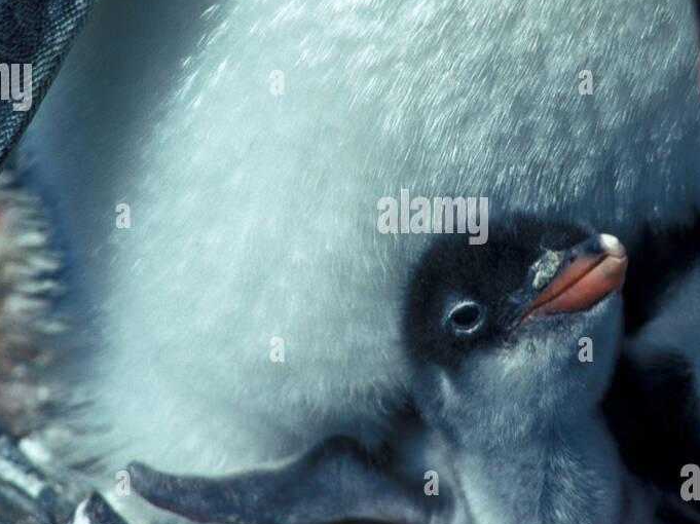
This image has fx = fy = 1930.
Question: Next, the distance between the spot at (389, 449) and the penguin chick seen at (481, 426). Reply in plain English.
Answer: That's roughly 3.1 centimeters.

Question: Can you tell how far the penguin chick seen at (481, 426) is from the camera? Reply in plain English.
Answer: About 51.4 centimeters.

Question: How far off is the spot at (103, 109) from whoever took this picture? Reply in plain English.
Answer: Estimated at 50.3 centimeters.

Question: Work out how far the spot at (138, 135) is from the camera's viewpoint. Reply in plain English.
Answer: Estimated at 50.1 centimeters.

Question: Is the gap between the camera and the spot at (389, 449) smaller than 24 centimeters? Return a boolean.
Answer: false

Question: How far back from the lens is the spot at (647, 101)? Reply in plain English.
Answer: Its depth is about 48.0 centimeters.

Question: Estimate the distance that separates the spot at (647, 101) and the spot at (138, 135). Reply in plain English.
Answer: Approximately 13.2 centimeters.

